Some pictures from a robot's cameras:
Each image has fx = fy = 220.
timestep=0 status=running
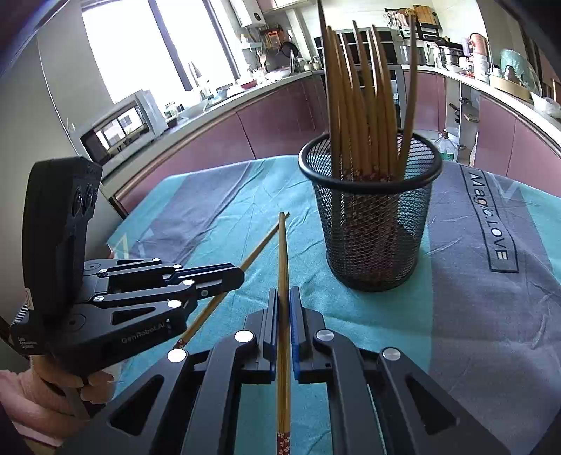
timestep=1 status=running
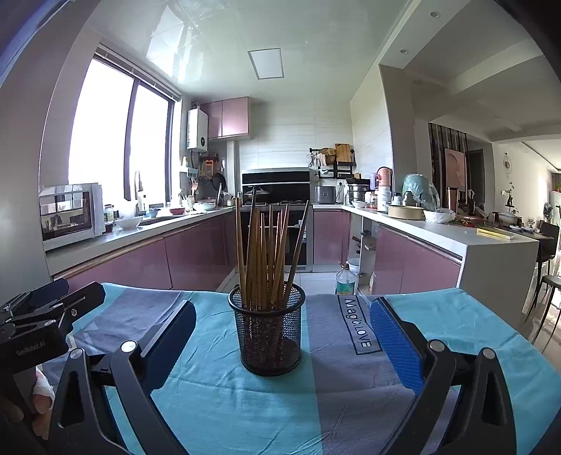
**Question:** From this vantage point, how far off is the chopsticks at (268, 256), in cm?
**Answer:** The chopsticks at (268, 256) sits about 28.8 cm away.

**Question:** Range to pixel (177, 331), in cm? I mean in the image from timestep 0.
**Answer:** I'd say 9.7 cm.

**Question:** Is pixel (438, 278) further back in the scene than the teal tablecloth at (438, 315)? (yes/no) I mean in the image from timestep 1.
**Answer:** Yes.

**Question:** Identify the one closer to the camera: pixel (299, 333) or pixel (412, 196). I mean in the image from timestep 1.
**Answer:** pixel (299, 333)

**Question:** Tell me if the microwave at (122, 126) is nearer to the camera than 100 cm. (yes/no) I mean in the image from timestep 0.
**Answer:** Yes.

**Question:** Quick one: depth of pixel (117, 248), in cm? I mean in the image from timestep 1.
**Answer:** Its depth is about 68.7 cm.

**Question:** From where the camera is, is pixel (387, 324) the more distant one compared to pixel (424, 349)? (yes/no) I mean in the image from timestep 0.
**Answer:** Yes.

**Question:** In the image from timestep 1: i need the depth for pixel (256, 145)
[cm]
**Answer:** 267.6 cm, roughly.

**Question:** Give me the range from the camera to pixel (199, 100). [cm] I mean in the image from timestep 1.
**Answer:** Close to 219.8 cm.

